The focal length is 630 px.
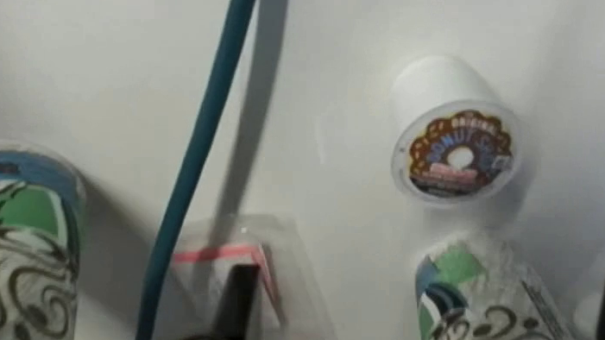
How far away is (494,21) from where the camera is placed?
0.249 metres

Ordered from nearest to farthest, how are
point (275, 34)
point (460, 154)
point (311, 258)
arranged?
point (460, 154)
point (275, 34)
point (311, 258)

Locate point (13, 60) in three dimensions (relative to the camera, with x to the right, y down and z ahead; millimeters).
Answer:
(-111, -42, 249)

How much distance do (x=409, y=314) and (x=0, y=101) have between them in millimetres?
239

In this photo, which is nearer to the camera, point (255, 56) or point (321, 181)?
point (255, 56)

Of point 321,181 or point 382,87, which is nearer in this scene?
point 382,87

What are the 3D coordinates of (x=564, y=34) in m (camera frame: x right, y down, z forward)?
(0.104, -0.053, 0.254)

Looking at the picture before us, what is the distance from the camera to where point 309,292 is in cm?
34.6

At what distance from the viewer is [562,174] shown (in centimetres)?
29.9

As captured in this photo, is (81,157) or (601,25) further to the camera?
(81,157)

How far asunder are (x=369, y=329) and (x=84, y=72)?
0.216m

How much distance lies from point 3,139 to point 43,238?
0.197 ft

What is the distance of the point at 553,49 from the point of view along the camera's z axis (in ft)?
0.848

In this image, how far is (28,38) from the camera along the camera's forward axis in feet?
0.799

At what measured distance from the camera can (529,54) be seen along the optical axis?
0.259 m

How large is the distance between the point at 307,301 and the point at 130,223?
10.8 centimetres

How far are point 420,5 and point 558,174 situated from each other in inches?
4.49

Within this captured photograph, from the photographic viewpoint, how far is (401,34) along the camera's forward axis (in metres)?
0.251

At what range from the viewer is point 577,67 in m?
0.264

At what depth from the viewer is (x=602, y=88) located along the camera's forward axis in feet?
0.887

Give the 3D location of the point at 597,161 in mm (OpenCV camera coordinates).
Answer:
(138, -4, 295)

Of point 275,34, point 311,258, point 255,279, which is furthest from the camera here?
point 311,258

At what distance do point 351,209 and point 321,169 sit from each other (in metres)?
0.029
